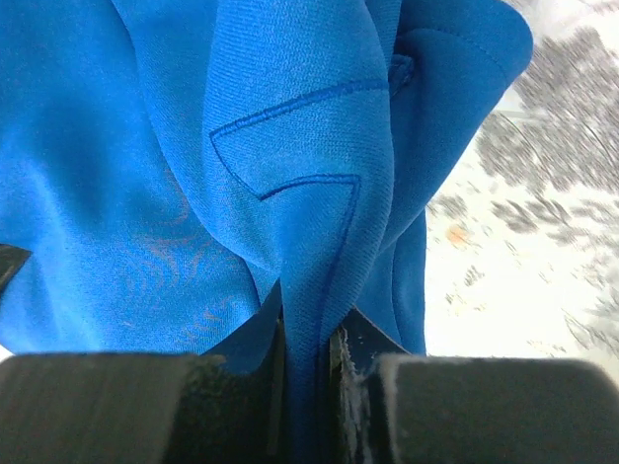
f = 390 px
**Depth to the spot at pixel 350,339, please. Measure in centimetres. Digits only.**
8.9

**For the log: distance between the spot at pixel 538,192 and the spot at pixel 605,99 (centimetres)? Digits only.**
6.8

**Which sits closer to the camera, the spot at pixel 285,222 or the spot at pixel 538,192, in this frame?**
spot at pixel 285,222

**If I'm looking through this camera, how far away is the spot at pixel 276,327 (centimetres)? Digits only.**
9.9

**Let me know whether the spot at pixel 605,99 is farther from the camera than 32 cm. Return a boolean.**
False

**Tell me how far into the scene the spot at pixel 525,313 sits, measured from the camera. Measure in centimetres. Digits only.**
27.5

